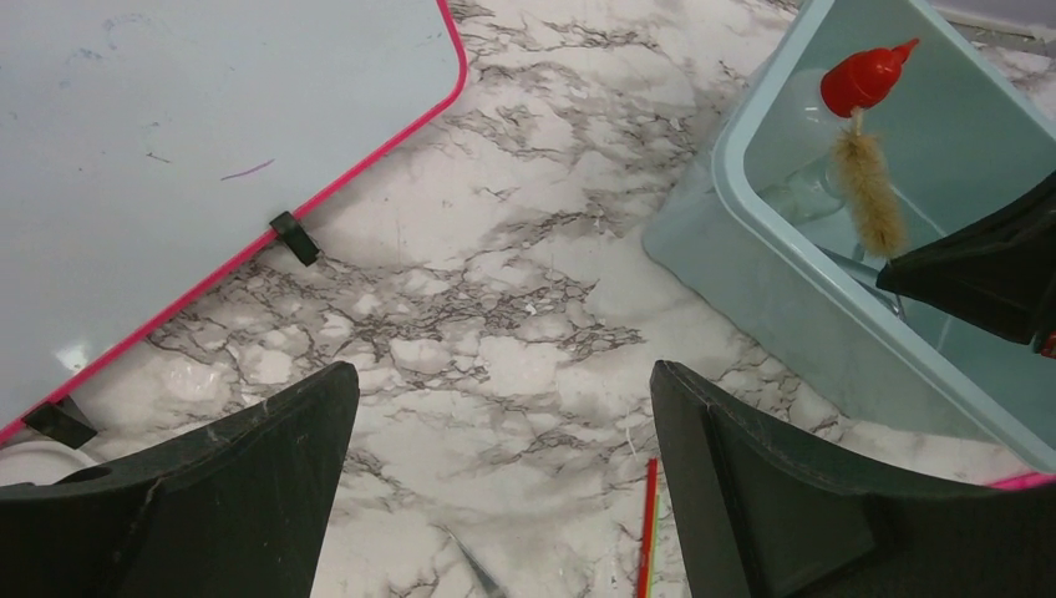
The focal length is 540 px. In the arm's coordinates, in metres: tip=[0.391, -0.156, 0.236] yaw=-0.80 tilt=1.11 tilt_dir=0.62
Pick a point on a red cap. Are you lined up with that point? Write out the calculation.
Red cap: at (859, 81)
Where the gripper would land if lowered straight down: (422, 403)
Offset right in the image ~ 0.238 m
Offset up in the image ~ 0.186 m
Image right, in the arm's axes = (cos(yaw), sin(yaw)) = (cos(-0.80), sin(-0.80)) = (0.697, -0.717)
Image up, in the arm's axes = (-sin(yaw), cos(yaw)) = (0.717, 0.697)
Move = offset right * image right + offset up * image up = 0.238 * (0.697, -0.717) + 0.186 * (0.717, 0.697) = (0.299, -0.041) m
New position = tip + move = (0.391, -0.156) + (0.299, -0.041) = (0.690, -0.197) m
Distance to move = sqrt(0.299**2 + (-0.041)**2) = 0.302 m
Lined up (within 0.02 m)? 0.302 >= 0.02, so no
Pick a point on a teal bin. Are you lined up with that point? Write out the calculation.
Teal bin: at (918, 374)
Where the gripper would land if lowered straight down: (422, 403)
Offset right in the image ~ 0.260 m
Offset up in the image ~ 0.011 m
Image right, in the arm's axes = (cos(yaw), sin(yaw)) = (cos(-0.80), sin(-0.80)) = (0.697, -0.717)
Image up, in the arm's axes = (-sin(yaw), cos(yaw)) = (0.717, 0.697)
Move = offset right * image right + offset up * image up = 0.260 * (0.697, -0.717) + 0.011 * (0.717, 0.697) = (0.189, -0.179) m
New position = tip + move = (0.391, -0.156) + (0.189, -0.179) = (0.580, -0.335) m
Distance to move = sqrt(0.189**2 + (-0.179)**2) = 0.260 m
Lined up (within 0.02 m)? 0.260 >= 0.02, so no
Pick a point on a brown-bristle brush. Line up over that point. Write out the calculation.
Brown-bristle brush: at (856, 152)
Where the gripper would land if lowered straight down: (422, 403)
Offset right in the image ~ 0.225 m
Offset up in the image ~ 0.137 m
Image right, in the arm's axes = (cos(yaw), sin(yaw)) = (cos(-0.80), sin(-0.80)) = (0.697, -0.717)
Image up, in the arm's axes = (-sin(yaw), cos(yaw)) = (0.717, 0.697)
Move = offset right * image right + offset up * image up = 0.225 * (0.697, -0.717) + 0.137 * (0.717, 0.697) = (0.255, -0.066) m
New position = tip + move = (0.391, -0.156) + (0.255, -0.066) = (0.646, -0.222) m
Distance to move = sqrt(0.255**2 + (-0.066)**2) = 0.263 m
Lined up to begin with (within 0.02 m)? 0.263 >= 0.02, so no
